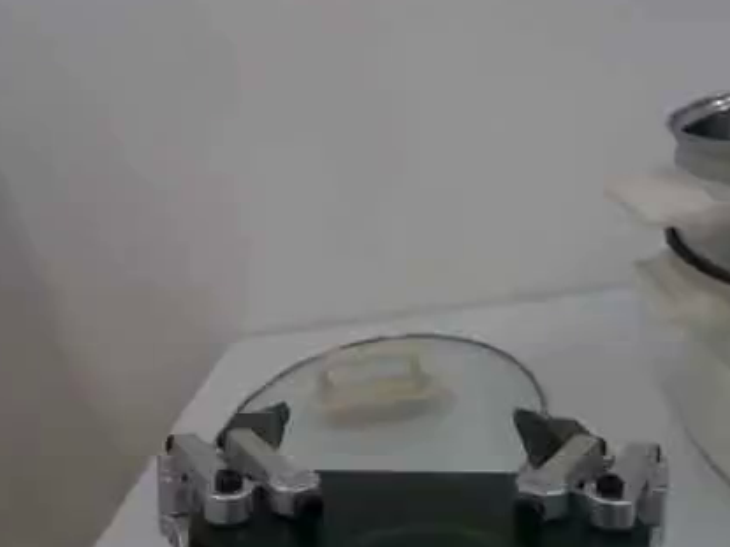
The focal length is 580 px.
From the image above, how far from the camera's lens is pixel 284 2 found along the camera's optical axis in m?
0.575

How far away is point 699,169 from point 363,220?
39.0 cm

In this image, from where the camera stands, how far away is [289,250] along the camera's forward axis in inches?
26.77

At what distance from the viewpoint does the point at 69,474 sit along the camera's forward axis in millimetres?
864

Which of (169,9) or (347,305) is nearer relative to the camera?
(169,9)

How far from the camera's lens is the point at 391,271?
0.674 metres

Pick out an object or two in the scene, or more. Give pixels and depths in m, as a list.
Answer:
- cover (387, 389): 0.485 m

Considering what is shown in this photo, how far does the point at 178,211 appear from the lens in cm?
67.7

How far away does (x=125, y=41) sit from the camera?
0.610 metres

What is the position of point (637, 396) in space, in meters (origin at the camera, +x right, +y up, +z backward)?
(0.219, -0.099, -0.461)

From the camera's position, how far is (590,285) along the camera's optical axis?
0.648 metres

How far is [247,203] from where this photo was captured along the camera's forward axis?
66.3 centimetres

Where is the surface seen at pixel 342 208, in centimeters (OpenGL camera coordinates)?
(-2.5, 7.3, -65.1)

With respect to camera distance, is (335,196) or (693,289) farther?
(335,196)

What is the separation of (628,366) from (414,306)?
25.7 cm

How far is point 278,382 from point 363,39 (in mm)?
360

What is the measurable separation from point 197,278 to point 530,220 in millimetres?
397

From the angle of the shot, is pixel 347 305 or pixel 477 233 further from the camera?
pixel 347 305
